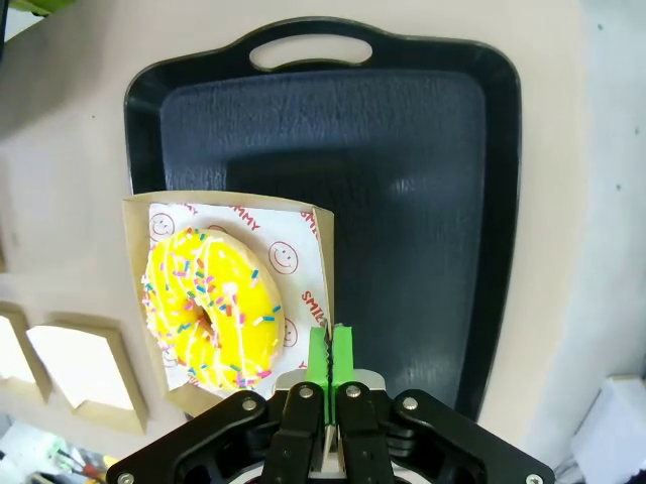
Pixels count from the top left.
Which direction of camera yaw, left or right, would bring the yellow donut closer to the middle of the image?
left
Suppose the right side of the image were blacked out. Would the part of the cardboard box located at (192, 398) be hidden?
no
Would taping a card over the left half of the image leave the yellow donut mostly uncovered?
no
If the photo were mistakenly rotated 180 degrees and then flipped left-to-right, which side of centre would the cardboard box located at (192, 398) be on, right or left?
left
